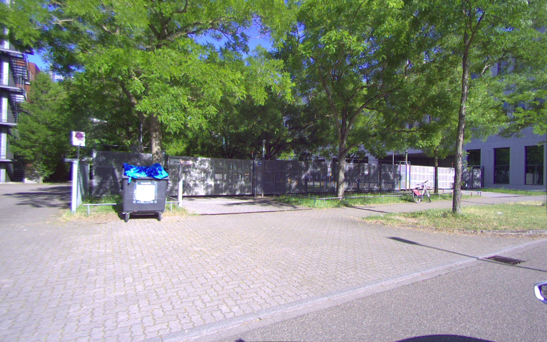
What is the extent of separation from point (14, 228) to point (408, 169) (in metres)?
26.2

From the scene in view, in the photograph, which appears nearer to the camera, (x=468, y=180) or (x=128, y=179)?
(x=128, y=179)

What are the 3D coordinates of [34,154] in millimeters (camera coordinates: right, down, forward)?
(-22680, -1732, 26384)

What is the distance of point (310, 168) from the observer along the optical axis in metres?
19.4

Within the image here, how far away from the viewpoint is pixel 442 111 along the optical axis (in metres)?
12.4

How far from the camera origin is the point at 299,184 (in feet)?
62.1

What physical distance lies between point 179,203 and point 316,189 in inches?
424

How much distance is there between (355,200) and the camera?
1352 cm

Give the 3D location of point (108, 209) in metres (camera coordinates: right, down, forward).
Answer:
(-5.08, 1.06, 8.50)

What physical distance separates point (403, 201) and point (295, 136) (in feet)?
30.9

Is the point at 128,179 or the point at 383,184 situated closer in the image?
the point at 128,179

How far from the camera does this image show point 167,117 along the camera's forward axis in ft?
21.5

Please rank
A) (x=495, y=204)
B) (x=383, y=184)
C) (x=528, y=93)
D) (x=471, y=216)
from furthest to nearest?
(x=383, y=184), (x=495, y=204), (x=528, y=93), (x=471, y=216)

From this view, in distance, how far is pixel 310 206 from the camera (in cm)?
1206

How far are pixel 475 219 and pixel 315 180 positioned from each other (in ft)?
37.8

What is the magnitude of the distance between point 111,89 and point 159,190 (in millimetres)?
2834

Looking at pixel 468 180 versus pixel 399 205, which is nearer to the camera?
pixel 399 205

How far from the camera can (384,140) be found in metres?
13.5

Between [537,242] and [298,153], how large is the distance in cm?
1921

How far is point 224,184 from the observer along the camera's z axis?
1639cm

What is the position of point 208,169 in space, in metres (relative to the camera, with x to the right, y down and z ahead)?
(-3.77, -0.21, 15.86)

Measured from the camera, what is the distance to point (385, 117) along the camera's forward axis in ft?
44.0

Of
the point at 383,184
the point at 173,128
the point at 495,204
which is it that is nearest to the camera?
the point at 173,128
